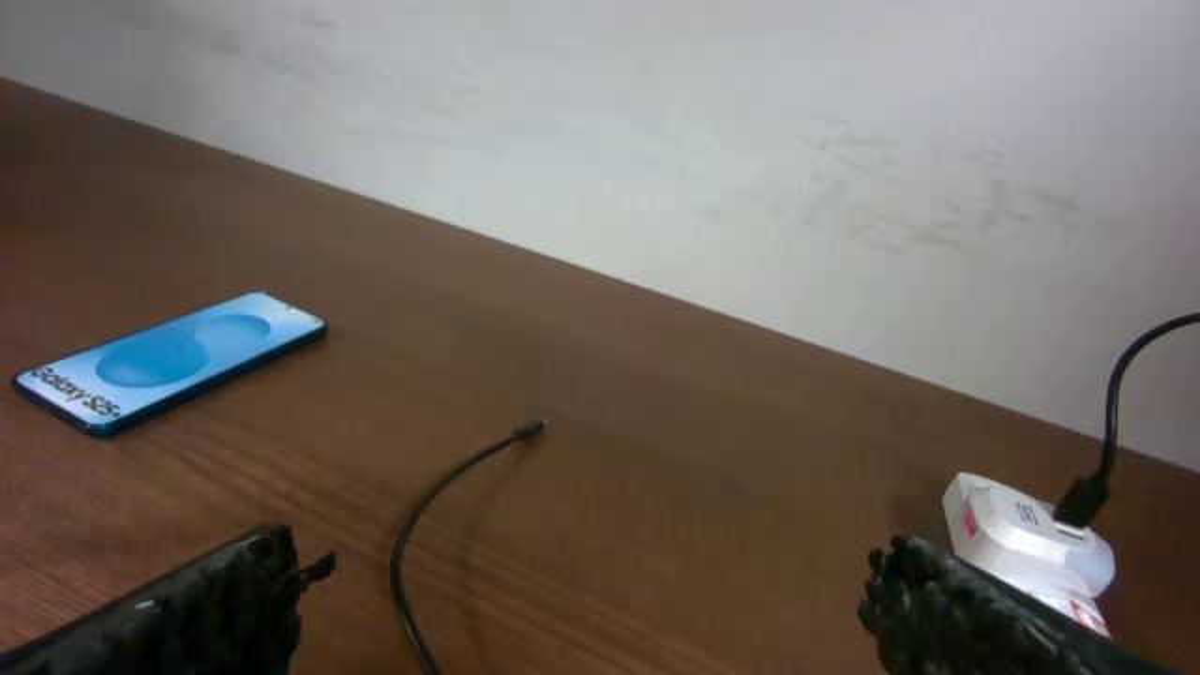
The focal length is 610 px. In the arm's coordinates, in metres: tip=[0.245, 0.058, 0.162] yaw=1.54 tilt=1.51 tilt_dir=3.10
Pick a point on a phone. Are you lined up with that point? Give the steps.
Phone: at (105, 387)
Going straight down, the gripper lands: below the image
Error right in the image ≈ -0.251 m
Error up in the image ≈ 0.215 m
Image right, in the arm's axes = (cos(yaw), sin(yaw)) = (cos(1.54), sin(1.54)) = (0.031, 1.000)
Image up, in the arm's axes = (-sin(yaw), cos(yaw)) = (-1.000, 0.031)
Move = error right · image right + error up · image up = -0.251 · (0.031, 1.000) + 0.215 · (-1.000, 0.031) = (-0.223, -0.244) m
New position = tip + move = (0.245, 0.058) + (-0.223, -0.244) = (0.022, -0.186) m
Length of the move = √((-0.223)² + (-0.244)²) = 0.331 m
Lined up (within 0.02 m)? 0.331 ≥ 0.02, so no
